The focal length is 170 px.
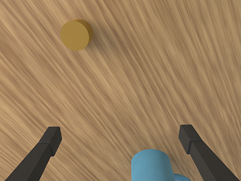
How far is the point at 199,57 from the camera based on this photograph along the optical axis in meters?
0.20

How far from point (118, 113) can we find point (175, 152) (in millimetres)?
121

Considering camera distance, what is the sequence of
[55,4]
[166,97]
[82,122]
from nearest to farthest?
1. [55,4]
2. [166,97]
3. [82,122]

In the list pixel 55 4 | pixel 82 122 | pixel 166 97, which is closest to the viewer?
pixel 55 4

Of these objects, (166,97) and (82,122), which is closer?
(166,97)

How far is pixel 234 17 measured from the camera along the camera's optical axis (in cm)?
17.8

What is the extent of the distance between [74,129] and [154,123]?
12.4 centimetres

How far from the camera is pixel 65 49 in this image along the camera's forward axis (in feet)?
0.66

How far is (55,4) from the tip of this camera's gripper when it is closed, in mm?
155

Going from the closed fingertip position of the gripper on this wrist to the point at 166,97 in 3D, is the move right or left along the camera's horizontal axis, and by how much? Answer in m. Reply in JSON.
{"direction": "right", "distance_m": 0.064}

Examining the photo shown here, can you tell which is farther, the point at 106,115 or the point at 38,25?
the point at 106,115

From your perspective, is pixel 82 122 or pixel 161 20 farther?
pixel 82 122

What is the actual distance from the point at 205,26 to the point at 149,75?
0.268 ft

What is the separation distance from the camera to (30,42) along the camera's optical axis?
0.652 ft

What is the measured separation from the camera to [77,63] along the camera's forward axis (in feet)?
0.69

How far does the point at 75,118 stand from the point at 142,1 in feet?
0.59

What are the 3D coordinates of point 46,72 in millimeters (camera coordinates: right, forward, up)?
(-97, 216, 23)

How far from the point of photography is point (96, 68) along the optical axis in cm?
21.1

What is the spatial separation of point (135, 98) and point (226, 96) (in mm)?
121

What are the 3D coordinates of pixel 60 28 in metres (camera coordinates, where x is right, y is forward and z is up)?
(-0.069, 0.190, 0.071)

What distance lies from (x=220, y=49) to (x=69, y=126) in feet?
0.76

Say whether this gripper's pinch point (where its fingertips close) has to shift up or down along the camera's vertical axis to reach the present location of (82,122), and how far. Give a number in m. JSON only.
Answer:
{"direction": "down", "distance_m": 0.020}

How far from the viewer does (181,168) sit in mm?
291

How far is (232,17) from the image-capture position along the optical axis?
17.8 cm

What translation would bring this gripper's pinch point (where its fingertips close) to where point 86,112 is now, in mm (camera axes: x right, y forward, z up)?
(-51, 129, -4)

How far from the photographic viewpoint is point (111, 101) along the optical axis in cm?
23.3

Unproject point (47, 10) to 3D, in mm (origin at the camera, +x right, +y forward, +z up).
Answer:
(-80, 182, 88)
